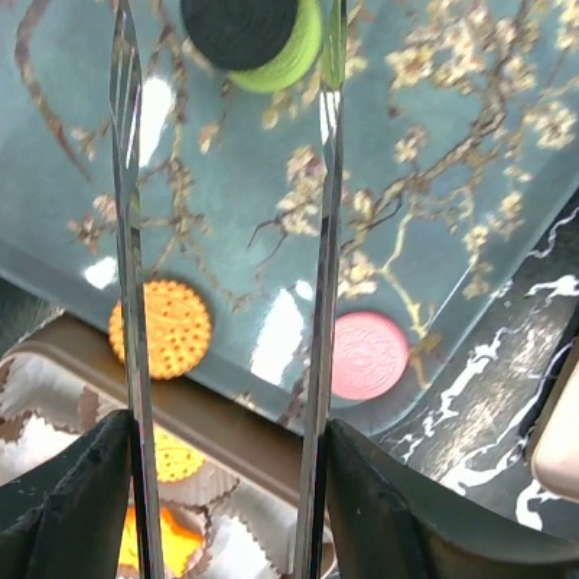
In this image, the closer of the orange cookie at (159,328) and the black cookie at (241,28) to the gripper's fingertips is the orange cookie.
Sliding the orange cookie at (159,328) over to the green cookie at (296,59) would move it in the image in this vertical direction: up.
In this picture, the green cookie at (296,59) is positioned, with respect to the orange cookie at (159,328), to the right.
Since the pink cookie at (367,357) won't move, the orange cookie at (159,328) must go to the right in the image to meet it.
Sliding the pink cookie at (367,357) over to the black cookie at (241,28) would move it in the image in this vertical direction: up.
